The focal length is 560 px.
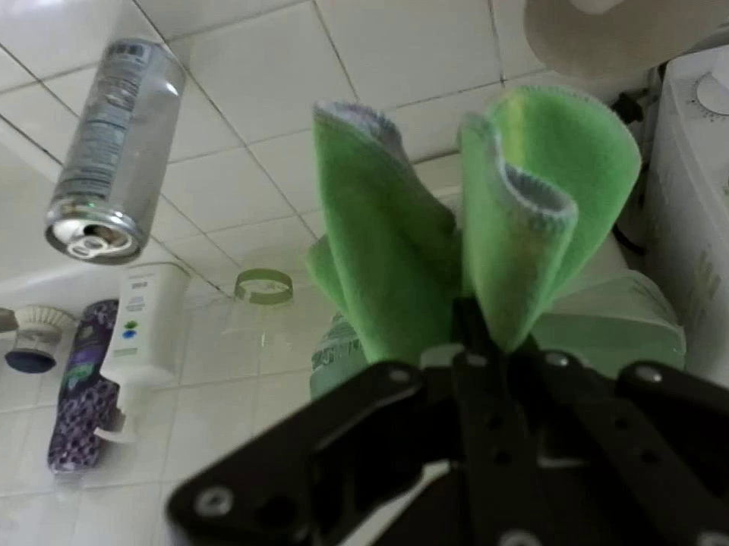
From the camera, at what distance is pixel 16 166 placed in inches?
29.39

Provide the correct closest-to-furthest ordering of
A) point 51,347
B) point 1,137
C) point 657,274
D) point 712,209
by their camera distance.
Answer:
point 712,209, point 1,137, point 657,274, point 51,347

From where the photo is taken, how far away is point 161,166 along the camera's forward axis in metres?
0.365

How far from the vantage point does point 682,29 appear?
1.092 feet

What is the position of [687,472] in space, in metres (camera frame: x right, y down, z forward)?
(0.049, 0.030, 0.082)

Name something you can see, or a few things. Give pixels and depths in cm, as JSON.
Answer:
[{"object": "wall", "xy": [225, 372], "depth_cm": 69.1}, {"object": "can", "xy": [114, 145], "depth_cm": 33.9}, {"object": "white bottle", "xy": [144, 325], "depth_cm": 62.2}, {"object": "green cloth", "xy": [396, 250], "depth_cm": 17.0}, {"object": "purple bottle", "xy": [83, 379], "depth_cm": 69.1}]

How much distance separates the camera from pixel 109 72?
365 mm

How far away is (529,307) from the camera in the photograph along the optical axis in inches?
5.56

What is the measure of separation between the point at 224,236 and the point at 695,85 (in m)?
0.461

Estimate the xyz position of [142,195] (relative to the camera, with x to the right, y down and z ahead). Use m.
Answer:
(-0.135, -0.047, 0.344)

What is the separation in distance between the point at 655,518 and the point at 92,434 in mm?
701

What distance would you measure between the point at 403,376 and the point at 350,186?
68 mm

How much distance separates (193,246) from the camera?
0.634m

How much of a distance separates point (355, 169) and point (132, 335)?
52.8cm

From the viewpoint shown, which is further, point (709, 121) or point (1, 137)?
point (1, 137)

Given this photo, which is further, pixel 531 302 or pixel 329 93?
pixel 329 93

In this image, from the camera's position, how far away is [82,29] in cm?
39.0

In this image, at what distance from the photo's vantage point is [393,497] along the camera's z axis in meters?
0.118
